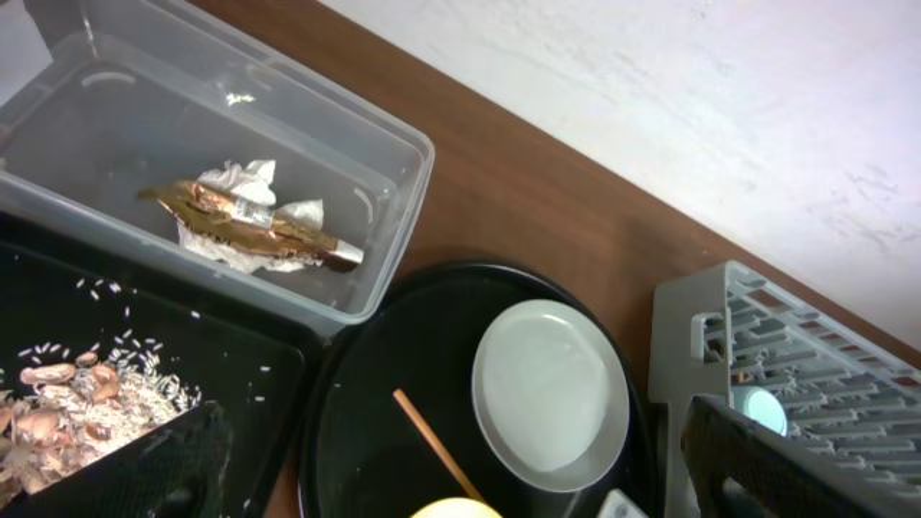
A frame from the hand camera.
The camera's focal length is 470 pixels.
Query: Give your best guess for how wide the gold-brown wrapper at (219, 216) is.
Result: 3.9 cm
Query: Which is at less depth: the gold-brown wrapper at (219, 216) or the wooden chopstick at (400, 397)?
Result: the gold-brown wrapper
